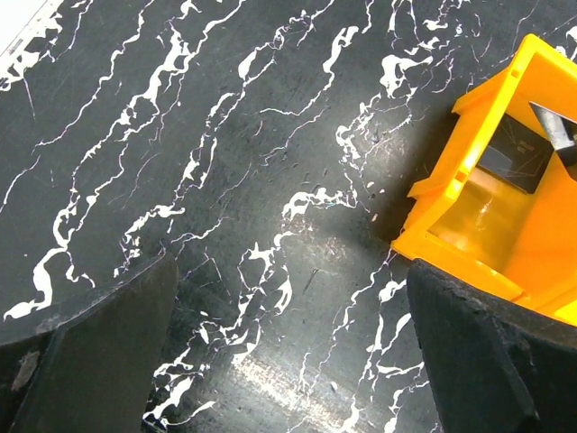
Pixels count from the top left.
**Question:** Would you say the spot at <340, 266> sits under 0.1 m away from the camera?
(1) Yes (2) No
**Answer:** 2

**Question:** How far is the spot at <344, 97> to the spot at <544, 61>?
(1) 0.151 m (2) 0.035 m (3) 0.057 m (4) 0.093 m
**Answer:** 1

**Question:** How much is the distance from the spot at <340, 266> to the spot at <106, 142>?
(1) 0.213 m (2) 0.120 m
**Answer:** 1

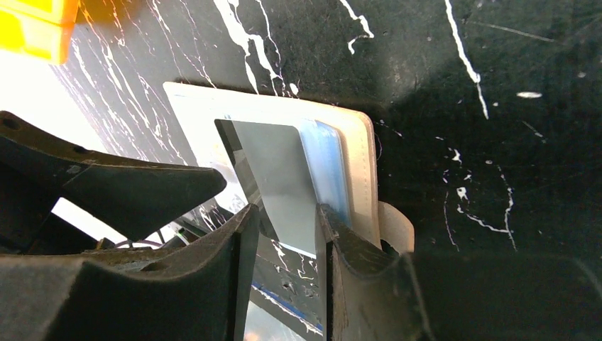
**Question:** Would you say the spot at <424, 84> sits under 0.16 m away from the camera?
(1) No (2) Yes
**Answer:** 2

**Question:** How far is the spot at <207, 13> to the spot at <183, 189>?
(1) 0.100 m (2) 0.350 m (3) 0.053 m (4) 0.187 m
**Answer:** 1

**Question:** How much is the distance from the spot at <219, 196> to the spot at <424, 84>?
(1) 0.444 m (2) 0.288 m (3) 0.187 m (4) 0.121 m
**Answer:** 3

